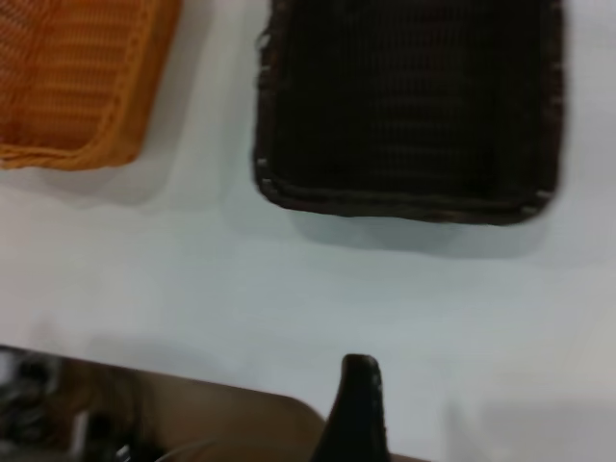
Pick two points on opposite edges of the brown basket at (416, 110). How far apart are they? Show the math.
Real size ~ 20.5 cm
Opposite edges: (258, 112), (562, 112)
Size in the image = 562 - 258 = 304 px
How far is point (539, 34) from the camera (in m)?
0.403
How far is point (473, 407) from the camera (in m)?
0.413
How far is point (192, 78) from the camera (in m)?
0.536
